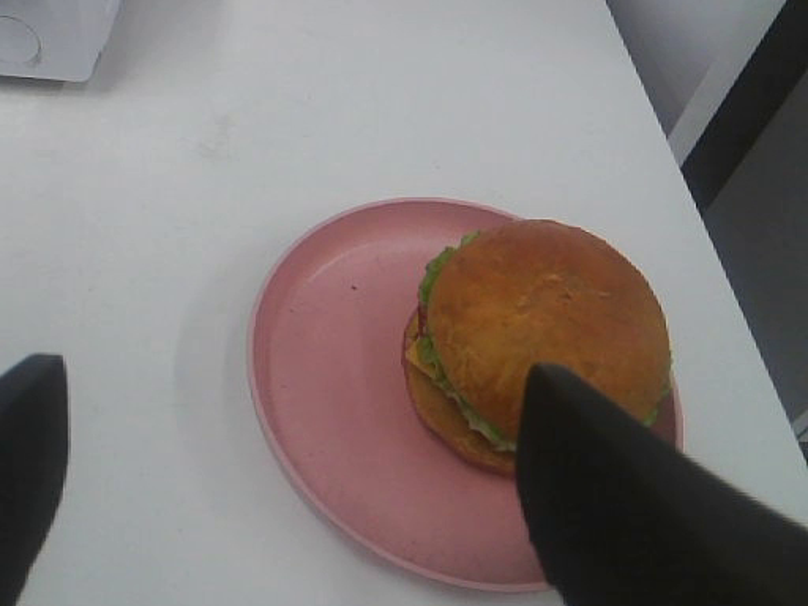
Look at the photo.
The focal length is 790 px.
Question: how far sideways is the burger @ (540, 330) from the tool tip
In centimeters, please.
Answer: 9.6 centimeters right

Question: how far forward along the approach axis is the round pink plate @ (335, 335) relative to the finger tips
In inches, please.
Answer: around 9.9 inches

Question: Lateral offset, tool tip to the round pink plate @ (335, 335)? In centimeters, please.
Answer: 2.2 centimeters right

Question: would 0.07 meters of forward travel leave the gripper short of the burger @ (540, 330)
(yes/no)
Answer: yes

